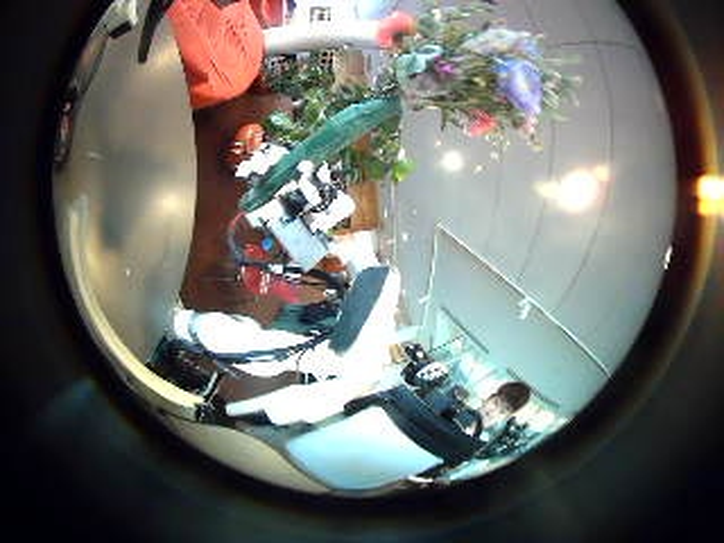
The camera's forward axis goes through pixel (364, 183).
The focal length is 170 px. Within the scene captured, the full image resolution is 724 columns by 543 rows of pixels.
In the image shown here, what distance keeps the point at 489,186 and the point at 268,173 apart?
2239 mm

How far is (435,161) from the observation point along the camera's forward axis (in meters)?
2.817

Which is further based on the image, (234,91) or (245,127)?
(245,127)

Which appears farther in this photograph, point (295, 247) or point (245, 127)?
point (245, 127)

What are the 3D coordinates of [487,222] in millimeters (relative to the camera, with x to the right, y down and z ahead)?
(1519, 482, 1808)

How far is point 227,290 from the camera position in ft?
3.896

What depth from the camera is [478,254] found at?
1957 mm

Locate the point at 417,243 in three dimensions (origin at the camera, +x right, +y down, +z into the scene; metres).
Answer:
(1.209, 1.368, 3.738)

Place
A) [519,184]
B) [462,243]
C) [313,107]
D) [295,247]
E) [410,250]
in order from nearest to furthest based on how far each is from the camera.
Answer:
[295,247] → [313,107] → [519,184] → [462,243] → [410,250]

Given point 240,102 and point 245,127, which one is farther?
point 240,102

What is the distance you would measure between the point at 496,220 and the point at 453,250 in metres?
1.061

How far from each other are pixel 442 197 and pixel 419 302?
2999 mm

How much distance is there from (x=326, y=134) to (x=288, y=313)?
293.0 cm

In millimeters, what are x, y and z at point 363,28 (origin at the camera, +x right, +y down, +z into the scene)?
(-30, -2501, 2127)

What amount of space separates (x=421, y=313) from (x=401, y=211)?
282.9 cm

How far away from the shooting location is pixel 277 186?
20.5 cm

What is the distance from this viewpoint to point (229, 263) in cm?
137.0

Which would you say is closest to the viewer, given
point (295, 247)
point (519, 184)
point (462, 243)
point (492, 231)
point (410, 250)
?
point (295, 247)

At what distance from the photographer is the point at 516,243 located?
1374 millimetres

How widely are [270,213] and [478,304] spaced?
2.981 meters

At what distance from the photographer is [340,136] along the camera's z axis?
19.9 centimetres

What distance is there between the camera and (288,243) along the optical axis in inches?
7.02

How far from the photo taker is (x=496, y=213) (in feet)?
5.462
